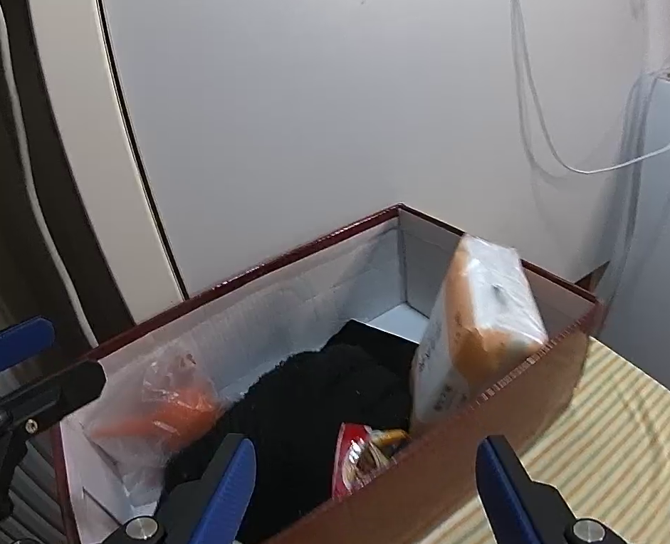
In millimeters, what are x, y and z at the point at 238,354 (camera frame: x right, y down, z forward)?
(-72, 60, 317)

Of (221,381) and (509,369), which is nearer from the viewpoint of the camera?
(509,369)

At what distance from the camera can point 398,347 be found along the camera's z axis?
0.331 m

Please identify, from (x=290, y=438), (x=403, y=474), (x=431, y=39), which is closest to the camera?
(x=403, y=474)

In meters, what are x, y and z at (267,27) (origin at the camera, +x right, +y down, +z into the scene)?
(-0.044, -0.154, 0.244)

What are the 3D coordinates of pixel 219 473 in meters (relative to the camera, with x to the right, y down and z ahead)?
(-0.026, 0.044, 0.088)

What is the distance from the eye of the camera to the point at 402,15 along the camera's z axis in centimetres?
28.0

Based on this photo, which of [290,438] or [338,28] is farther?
[338,28]

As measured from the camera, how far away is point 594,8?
360 mm

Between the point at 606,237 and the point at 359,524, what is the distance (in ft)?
1.954

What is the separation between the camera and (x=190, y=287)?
0.297 m

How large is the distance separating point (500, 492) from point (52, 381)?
151mm

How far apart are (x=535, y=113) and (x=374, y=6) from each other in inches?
8.23

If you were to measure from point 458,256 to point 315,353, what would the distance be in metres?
0.107

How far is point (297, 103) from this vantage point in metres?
0.277

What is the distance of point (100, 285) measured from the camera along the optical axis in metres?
0.264

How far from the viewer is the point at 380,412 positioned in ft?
0.787

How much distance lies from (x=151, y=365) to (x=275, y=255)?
11.8 centimetres

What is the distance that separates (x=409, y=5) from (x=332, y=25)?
2.54 inches

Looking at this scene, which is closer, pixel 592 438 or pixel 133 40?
pixel 133 40

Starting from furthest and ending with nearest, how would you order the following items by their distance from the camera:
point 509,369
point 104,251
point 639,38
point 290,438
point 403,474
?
1. point 639,38
2. point 104,251
3. point 290,438
4. point 509,369
5. point 403,474

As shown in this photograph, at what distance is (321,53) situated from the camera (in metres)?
0.269

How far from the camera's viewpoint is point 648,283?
0.558m
